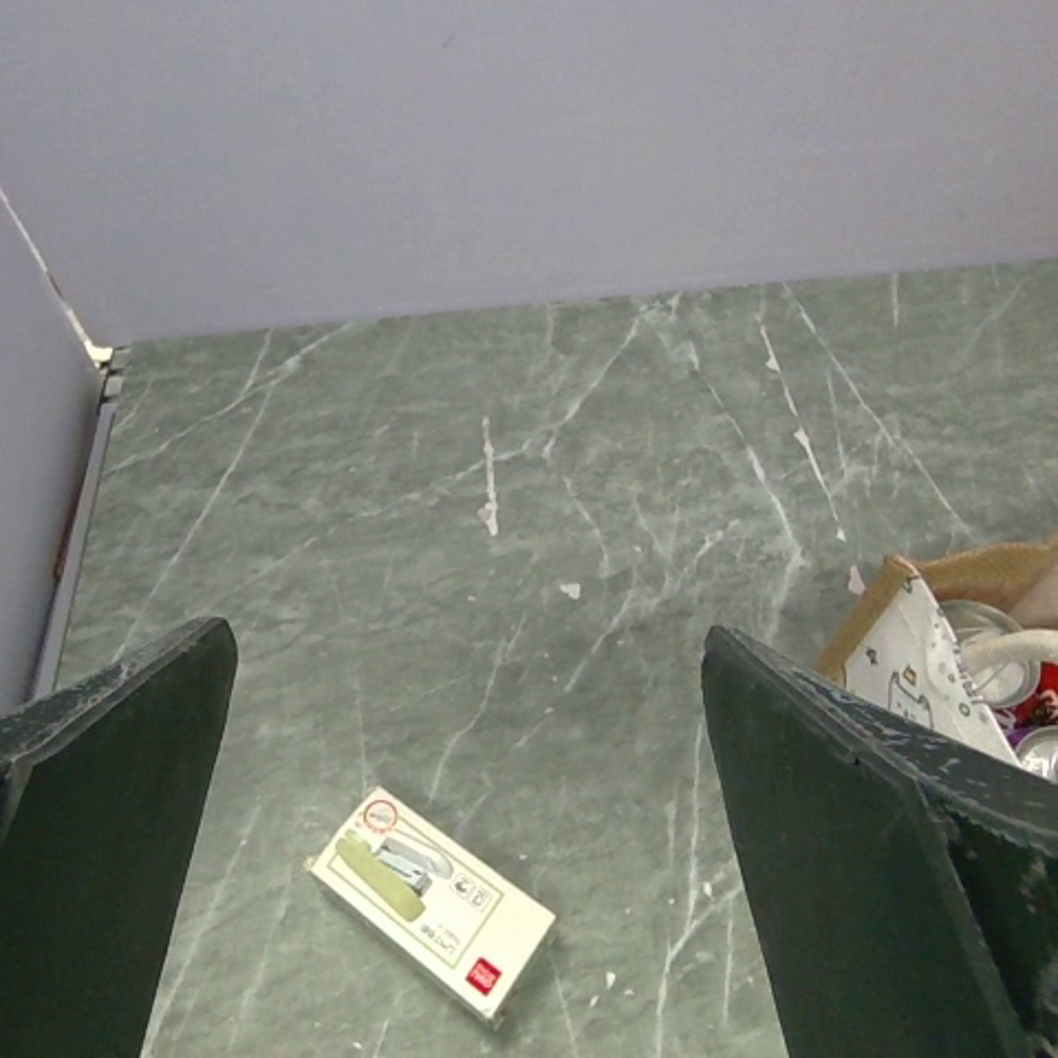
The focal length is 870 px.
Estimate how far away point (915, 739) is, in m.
0.094
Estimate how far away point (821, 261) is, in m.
0.693
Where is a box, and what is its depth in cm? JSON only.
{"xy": [428, 904], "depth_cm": 41.0}
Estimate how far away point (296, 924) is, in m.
0.443
